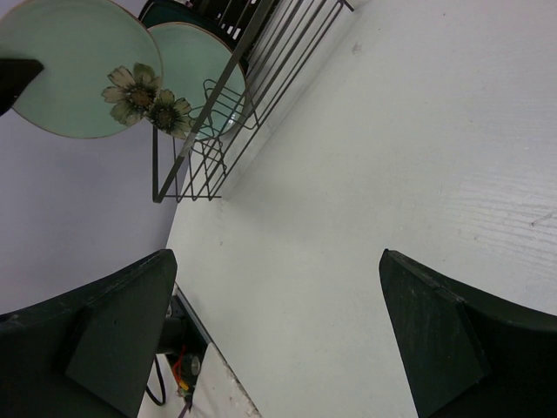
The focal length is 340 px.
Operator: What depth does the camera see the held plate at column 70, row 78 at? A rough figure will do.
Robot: 44 centimeters, roughly.
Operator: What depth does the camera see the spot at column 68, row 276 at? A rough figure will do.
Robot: 76 centimeters, roughly.
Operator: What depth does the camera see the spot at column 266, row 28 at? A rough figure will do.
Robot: 59 centimeters, roughly.
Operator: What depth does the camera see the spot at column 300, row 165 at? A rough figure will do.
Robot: 43 centimeters, roughly.
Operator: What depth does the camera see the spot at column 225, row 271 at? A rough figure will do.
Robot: 54 centimeters, roughly.
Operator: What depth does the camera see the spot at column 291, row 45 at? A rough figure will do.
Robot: 51 centimeters, roughly.
